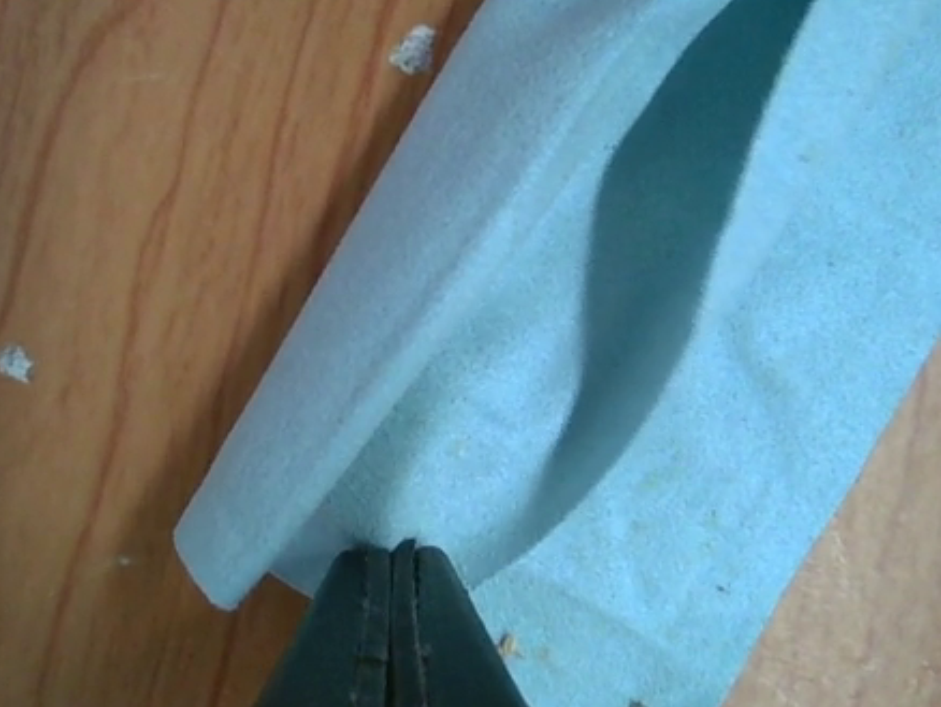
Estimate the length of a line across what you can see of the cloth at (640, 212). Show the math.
Physical size ≈ 6.6 cm
Endpoints: (433, 87), (913, 377)
Size in pixels = sqrt((913 - 433)^2 + (377 - 87)^2) = 561 px
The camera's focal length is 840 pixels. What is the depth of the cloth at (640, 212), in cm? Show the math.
Distance = focal length * physical size / size in pixels = 840 * 6.6 / 561 = 9.9 cm
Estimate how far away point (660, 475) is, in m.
0.096
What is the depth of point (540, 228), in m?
0.093
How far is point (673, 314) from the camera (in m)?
0.094
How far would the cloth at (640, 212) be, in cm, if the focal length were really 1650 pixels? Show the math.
Distance = focal length * physical size / size in pixels = 1650 * 6.6 / 561 = 19.4 cm
